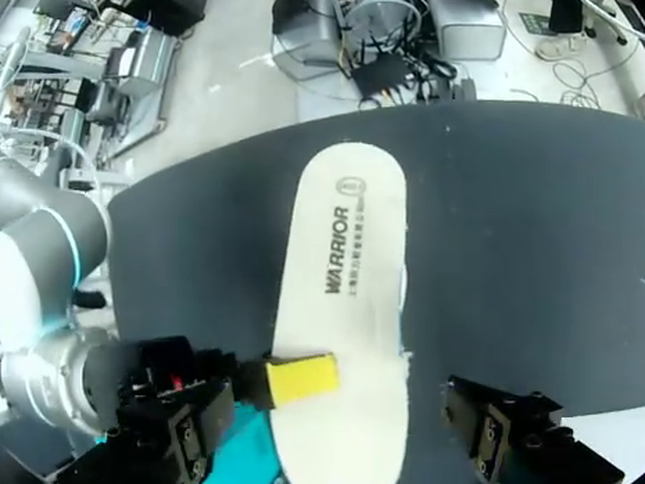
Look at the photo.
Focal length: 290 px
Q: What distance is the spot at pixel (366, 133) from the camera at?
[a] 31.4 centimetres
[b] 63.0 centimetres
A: a
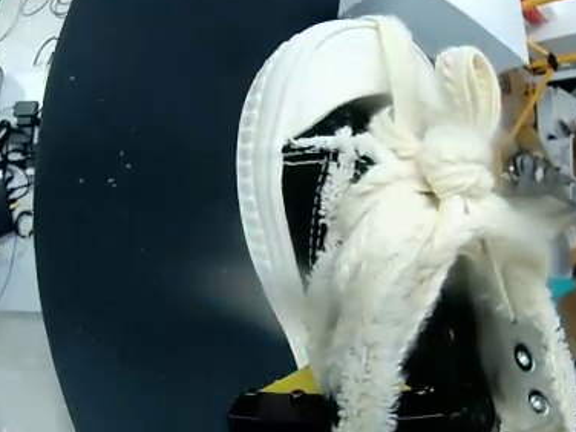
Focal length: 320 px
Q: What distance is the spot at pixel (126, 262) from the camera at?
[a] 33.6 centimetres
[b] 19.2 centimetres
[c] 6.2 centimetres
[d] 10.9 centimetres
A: a
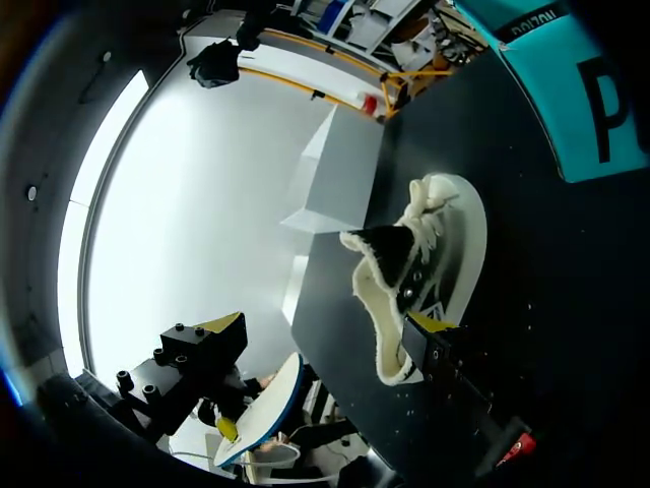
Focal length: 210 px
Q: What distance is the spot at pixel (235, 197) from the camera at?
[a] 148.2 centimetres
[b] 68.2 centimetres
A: a
